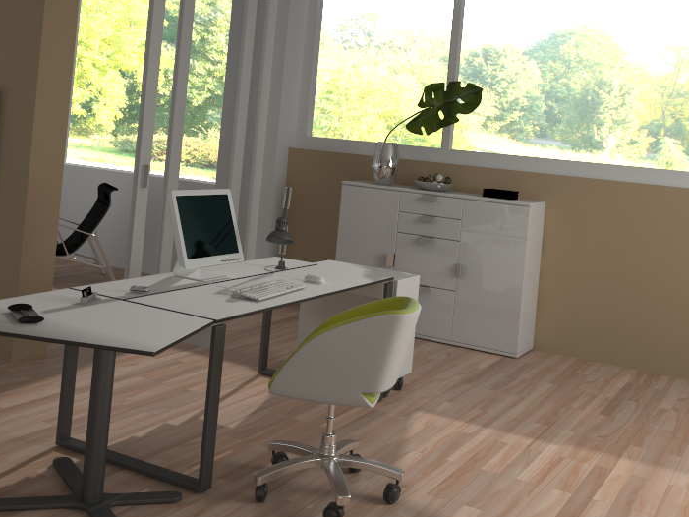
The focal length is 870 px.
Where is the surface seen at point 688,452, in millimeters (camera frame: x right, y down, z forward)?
(1763, 984, 4557)

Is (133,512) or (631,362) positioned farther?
(631,362)

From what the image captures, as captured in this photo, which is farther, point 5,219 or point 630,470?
point 5,219

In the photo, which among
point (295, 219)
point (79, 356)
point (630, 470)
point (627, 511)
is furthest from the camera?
point (295, 219)

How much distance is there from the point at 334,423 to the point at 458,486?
88cm

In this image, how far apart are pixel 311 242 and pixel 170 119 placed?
176cm

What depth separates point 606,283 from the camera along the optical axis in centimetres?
619

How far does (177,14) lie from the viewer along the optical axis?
6.04 meters

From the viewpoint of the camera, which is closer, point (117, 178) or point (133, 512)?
point (133, 512)

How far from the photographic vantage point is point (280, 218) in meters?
4.42

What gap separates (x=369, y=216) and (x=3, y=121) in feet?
8.94

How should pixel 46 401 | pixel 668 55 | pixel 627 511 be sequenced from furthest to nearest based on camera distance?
pixel 668 55 → pixel 46 401 → pixel 627 511

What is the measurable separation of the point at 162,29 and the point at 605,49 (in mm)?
3193

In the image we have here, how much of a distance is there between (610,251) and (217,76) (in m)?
3.19

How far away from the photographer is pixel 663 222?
595 centimetres

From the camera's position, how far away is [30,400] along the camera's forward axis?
14.9ft

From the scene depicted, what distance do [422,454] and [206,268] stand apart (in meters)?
1.45

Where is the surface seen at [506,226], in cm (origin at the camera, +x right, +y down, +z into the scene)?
(115, -22, 612)

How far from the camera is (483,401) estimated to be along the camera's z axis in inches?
203

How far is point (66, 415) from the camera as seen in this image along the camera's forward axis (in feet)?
13.1

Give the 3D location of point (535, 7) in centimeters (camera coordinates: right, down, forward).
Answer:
(145, -190, 635)

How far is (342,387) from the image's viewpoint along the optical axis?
3.48m

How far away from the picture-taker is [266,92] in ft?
23.6
